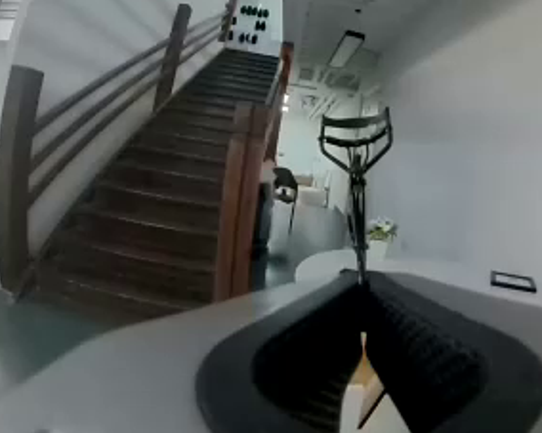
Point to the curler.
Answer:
(355, 153)

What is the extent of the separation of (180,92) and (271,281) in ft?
8.511

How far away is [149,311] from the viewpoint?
1.787 meters

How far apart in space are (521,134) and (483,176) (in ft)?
1.182

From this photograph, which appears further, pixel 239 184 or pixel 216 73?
pixel 216 73

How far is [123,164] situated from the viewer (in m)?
2.587

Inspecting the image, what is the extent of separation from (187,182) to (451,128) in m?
2.119

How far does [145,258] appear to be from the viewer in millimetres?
1969

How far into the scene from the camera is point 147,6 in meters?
2.423

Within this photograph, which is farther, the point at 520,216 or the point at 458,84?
the point at 458,84

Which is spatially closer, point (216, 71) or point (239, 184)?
point (239, 184)

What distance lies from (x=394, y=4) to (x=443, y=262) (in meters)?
2.394

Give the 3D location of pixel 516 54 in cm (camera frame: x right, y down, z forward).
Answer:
(122.7, -78.9, 94.8)

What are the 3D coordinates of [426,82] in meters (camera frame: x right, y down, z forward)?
(1.288, -1.110, 2.005)

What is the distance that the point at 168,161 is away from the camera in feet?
8.883

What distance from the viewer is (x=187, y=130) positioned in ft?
9.927

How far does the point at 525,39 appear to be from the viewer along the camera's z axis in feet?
2.827

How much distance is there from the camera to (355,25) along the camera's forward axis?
262.4cm
